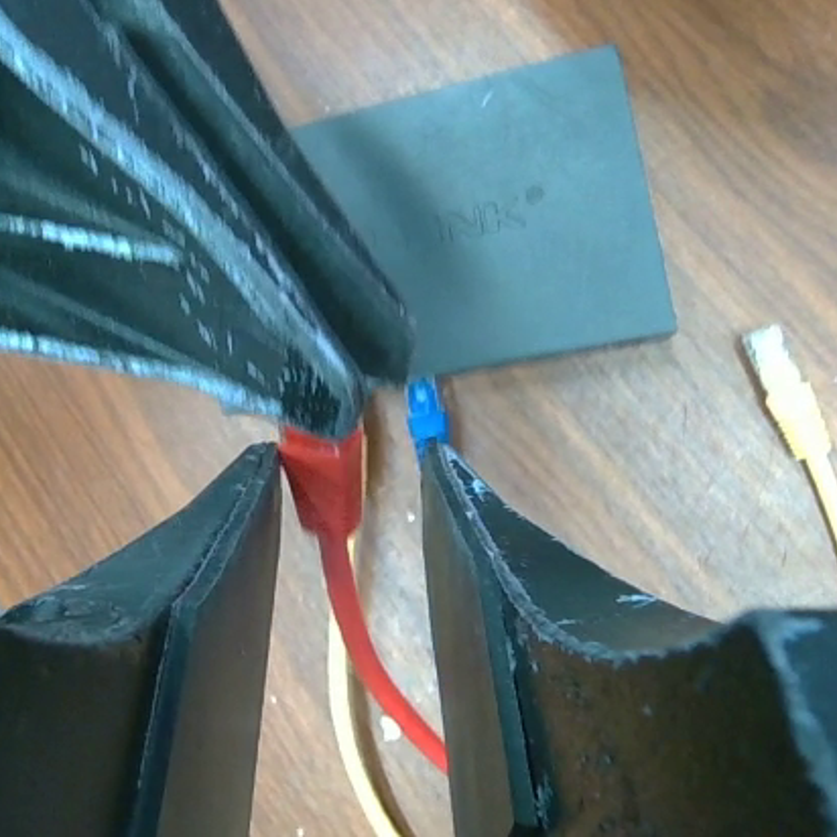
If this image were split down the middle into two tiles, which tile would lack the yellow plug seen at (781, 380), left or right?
left

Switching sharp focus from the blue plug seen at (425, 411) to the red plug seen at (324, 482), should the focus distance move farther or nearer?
nearer

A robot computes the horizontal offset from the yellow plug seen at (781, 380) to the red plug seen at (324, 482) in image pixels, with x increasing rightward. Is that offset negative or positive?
negative

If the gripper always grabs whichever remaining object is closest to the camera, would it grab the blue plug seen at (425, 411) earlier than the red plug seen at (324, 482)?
no

